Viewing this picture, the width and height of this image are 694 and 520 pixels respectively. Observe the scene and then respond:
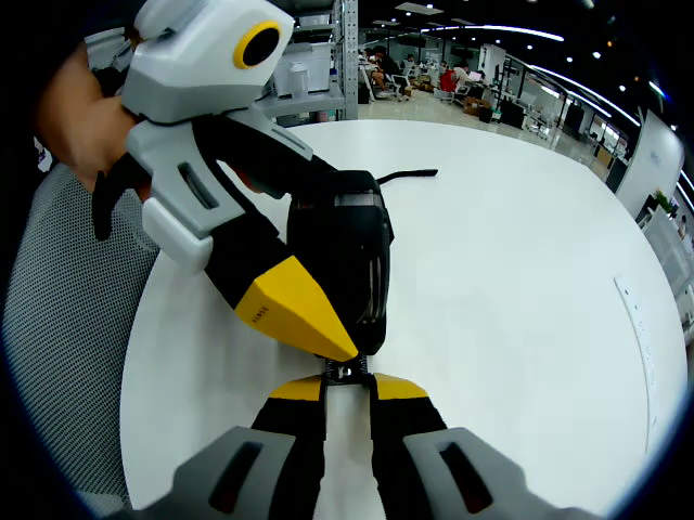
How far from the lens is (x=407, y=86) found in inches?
125.58

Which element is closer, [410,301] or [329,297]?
[329,297]

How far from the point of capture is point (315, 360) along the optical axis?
13.2 centimetres

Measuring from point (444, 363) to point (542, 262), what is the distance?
0.157m

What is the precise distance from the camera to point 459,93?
303.2cm

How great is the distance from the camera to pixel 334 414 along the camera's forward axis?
11.1 centimetres

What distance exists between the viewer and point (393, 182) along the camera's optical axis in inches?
9.62

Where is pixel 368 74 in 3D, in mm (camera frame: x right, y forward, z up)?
(295, 2811, 3255)

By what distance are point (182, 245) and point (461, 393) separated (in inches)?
6.21

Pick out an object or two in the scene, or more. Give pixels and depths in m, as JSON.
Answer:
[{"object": "small metal end hook", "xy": [345, 372], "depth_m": 0.114}]

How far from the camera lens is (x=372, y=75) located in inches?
114.29

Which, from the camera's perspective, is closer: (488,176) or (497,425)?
(497,425)

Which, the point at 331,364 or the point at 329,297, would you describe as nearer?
the point at 329,297

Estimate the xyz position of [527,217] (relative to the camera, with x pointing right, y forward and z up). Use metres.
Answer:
(0.216, 0.214, 0.063)

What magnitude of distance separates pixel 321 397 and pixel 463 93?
493.6cm

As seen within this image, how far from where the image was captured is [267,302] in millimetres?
71

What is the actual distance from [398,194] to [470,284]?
0.121 m

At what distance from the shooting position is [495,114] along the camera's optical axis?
2827 mm
